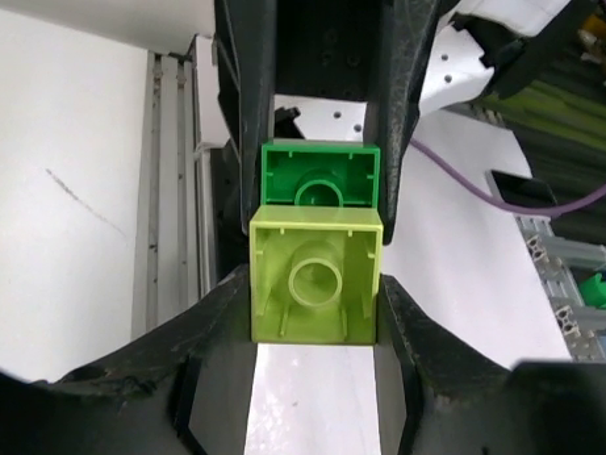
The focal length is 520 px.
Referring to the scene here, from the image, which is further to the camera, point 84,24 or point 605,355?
point 605,355

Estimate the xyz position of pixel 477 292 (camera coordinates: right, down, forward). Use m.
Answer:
(0.234, 0.087, 0.676)

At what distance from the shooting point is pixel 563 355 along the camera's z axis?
2.239 feet

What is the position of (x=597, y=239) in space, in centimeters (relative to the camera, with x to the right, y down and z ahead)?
(153.2, 6.5, 258.0)

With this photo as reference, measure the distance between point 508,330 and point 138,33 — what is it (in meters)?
0.621

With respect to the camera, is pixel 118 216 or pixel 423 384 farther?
pixel 118 216

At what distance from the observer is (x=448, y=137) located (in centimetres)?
84.4

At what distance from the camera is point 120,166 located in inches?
21.40

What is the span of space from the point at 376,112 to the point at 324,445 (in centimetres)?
39.4

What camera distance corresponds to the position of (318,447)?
18.39 inches

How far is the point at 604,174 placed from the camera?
9.911ft

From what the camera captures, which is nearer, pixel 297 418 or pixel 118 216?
pixel 297 418

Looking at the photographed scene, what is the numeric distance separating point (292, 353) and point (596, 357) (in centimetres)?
47.2

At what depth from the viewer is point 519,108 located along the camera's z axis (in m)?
2.976

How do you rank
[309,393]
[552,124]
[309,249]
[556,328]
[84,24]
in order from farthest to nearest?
1. [552,124]
2. [556,328]
3. [84,24]
4. [309,393]
5. [309,249]

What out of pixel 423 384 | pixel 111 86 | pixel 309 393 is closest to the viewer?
pixel 423 384

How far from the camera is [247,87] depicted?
14.6cm

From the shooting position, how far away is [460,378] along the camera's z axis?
7.3cm

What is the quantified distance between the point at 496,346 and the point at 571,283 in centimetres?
22.8

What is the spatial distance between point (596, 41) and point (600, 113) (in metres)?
1.086

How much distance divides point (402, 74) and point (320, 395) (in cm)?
40.6

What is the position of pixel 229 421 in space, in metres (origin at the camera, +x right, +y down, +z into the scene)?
(-0.015, 0.039, 0.106)

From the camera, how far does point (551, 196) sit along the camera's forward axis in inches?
34.51
